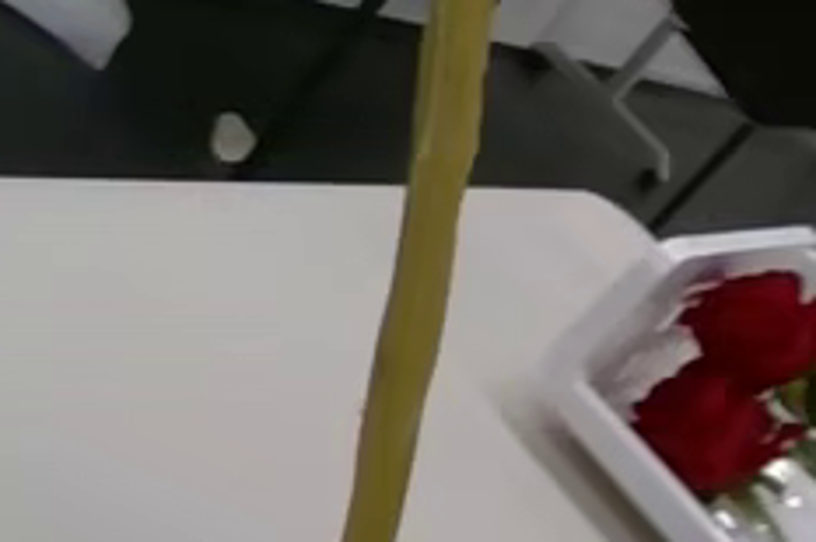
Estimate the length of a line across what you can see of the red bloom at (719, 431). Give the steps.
Physical span ≈ 6.6 cm
Opposite edges: (670, 382), (759, 471)
Span in the image = √((759 - 670)² + (471 - 382)²) = 126 px
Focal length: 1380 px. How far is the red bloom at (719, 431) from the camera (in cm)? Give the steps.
Distance = focal length × physical span / span in the image = 1380 × 6.6 / 126 = 72.3 cm
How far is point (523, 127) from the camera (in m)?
3.587
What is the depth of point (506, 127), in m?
3.515
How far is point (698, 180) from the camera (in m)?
3.749
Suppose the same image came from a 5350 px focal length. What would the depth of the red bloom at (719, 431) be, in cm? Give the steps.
Distance = focal length × physical span / span in the image = 5350 × 6.6 / 126 = 280.2 cm
